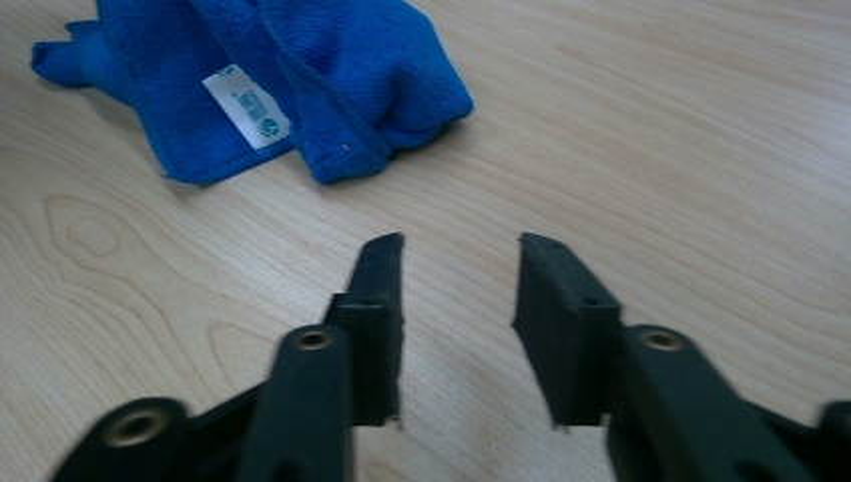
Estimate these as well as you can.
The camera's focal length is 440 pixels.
the white tag max extent	3.8cm
breadth of the white tag	1.8cm
the cloth z-depth	17.1cm
the white tag z distance from camera	18.6cm
